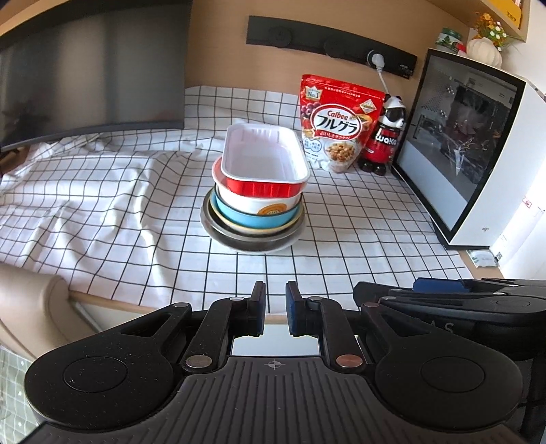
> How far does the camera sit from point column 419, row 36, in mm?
That's 513 mm.
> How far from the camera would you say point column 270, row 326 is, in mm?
I'd estimate 356 mm.
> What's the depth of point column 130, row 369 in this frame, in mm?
Around 50 mm.
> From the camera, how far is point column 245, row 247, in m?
I'd estimate 0.389 m.
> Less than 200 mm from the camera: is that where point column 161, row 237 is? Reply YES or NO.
NO.
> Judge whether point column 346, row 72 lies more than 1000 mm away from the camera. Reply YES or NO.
NO.
